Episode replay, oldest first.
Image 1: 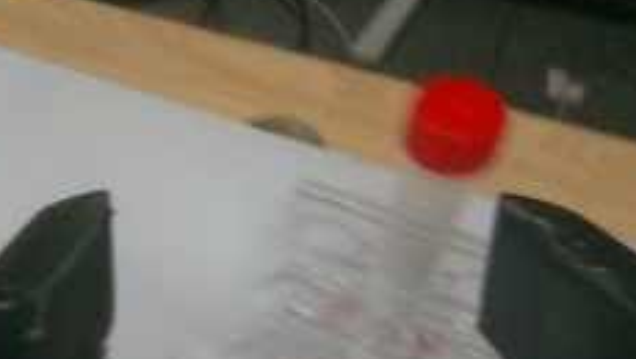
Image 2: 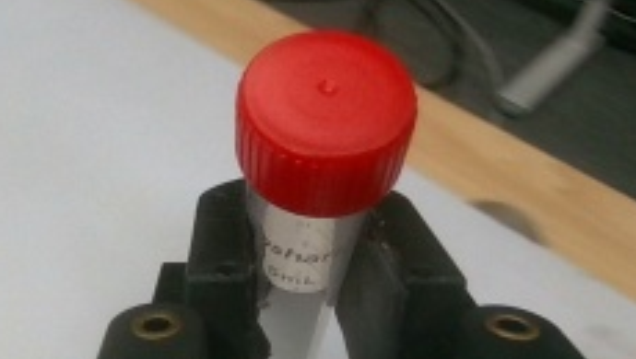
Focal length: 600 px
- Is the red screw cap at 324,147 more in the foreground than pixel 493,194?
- yes
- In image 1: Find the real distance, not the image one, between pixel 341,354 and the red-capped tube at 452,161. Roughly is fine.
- 12 centimeters
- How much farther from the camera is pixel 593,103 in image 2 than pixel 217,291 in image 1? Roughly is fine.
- 125 centimeters
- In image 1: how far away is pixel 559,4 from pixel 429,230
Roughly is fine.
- 169 centimeters
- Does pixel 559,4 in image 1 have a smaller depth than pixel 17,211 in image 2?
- no
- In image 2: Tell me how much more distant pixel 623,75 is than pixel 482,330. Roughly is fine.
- 151 centimeters
